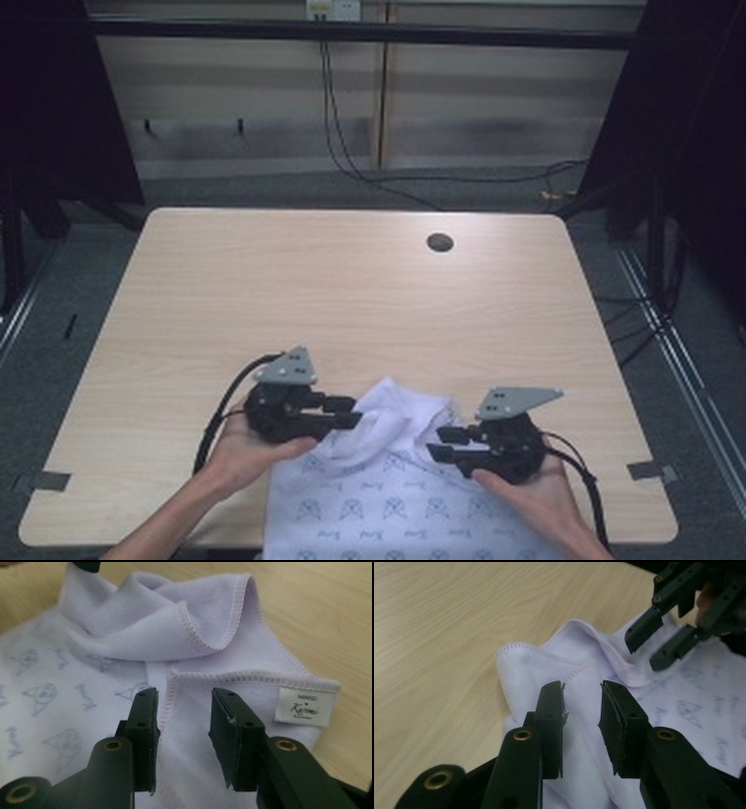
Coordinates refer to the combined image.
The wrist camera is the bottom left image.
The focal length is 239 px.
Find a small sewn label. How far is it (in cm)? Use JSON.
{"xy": [306, 705], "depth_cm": 12.1}
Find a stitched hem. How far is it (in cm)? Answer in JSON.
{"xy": [173, 679], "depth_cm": 15.4}
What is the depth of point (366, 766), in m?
0.128
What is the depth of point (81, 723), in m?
0.169
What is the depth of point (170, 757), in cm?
12.8
